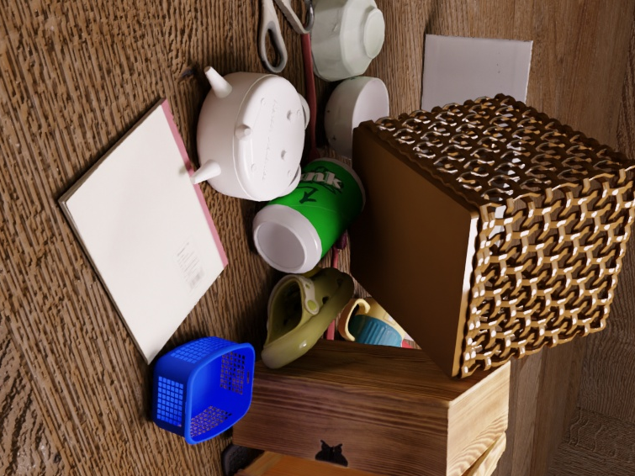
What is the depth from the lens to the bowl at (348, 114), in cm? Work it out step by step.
Edge pixels: (349, 78), (349, 158)
Physical size parallel to the image plane ≈ 10.1 cm
Size in the image = 158 − 78 = 80 px
Focal length ≈ 770 px
Depth = focal length × physical size ÷ size in the image = 770 × 10.1 ÷ 80 = 97.2 cm
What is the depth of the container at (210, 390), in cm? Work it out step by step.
Edge pixels: (203, 337), (203, 441)
Physical size parallel to the image plane ≈ 11.0 cm
Size in the image = 441 − 337 = 104 px
Depth = focal length × physical size ÷ size in the image = 770 × 11.0 ÷ 104 = 81.4 cm
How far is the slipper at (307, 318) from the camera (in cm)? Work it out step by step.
Edge pixels: (336, 268), (263, 363)
Physical size parallel to the image plane ≈ 14.8 cm
Size in the image = √((336 − 263)² + (363 − 268)²) = 120 px
Depth = focal length × physical size ÷ size in the image = 770 × 14.8 ÷ 120 = 95.0 cm
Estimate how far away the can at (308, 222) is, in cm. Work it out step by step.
Edge pixels: (354, 170), (263, 260)
Physical size parallel to the image plane ≈ 14.9 cm
Size in the image = √((354 − 263)² + (260 − 170)²) = 128 px
Depth = focal length × physical size ÷ size in the image = 770 × 14.9 ÷ 128 = 89.6 cm
